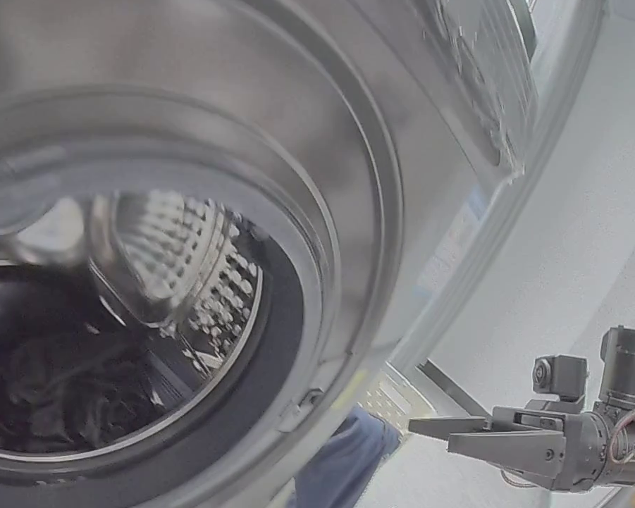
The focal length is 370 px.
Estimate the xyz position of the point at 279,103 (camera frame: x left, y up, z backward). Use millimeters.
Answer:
(15, 71, -171)

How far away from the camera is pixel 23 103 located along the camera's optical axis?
9.6 cm

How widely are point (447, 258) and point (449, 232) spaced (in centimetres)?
3.5

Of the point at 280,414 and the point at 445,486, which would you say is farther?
the point at 445,486

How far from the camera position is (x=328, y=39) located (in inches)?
6.34

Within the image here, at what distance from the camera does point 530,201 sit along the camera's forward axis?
2156 millimetres

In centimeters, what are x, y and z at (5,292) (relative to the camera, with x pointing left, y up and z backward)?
(38.1, -3.1, -34.6)

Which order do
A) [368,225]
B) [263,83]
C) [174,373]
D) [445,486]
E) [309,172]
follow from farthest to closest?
1. [445,486]
2. [174,373]
3. [368,225]
4. [309,172]
5. [263,83]

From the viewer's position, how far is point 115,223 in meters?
0.416

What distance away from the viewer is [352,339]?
1.087 feet

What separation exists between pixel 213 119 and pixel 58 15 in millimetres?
74

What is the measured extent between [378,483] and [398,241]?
0.998 metres

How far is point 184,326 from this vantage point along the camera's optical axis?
1.769ft

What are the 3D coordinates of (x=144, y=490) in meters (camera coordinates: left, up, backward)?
(0.153, -0.219, -0.265)

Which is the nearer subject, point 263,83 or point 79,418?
point 263,83

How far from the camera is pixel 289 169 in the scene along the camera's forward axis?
195 millimetres

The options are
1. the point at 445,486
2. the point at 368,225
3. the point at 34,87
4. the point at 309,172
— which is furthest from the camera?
the point at 445,486

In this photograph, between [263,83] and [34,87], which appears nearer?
[34,87]

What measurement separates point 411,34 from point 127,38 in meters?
0.142

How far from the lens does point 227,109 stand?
0.509 ft

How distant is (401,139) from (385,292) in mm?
134

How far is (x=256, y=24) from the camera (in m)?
0.142

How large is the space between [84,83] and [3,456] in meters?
0.309
